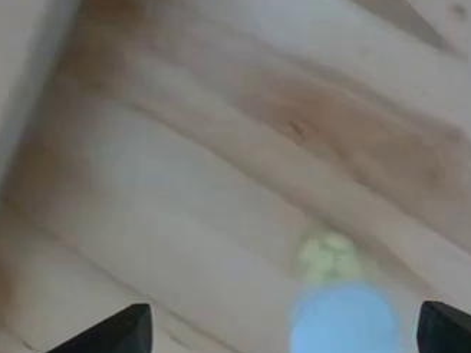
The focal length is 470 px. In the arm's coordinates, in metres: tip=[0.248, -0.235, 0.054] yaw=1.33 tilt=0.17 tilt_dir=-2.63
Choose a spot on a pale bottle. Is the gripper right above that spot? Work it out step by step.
Pale bottle: at (342, 332)
Where the gripper would land: (288, 322)
Error right in the picture: about 0.013 m
Error up in the picture: about -0.002 m
Picture right, in the arm's axes = (cos(yaw), sin(yaw)) = (cos(1.33), sin(1.33)) = (0.238, 0.971)
Picture up, in the arm's axes = (-sin(yaw), cos(yaw)) = (-0.971, 0.238)
Move = error right * picture right + error up * picture up = 0.013 * (0.238, 0.971) + (-0.002) * (-0.971, 0.238) = (0.005, 0.012) m
Target = tip + move = (0.248, -0.235) + (0.005, 0.012) = (0.253, -0.223) m
Length of the move = sqrt(0.005^2 + 0.012^2) = 0.013 m
Lined up (within 0.02 m)? 0.013 < 0.02, so yes
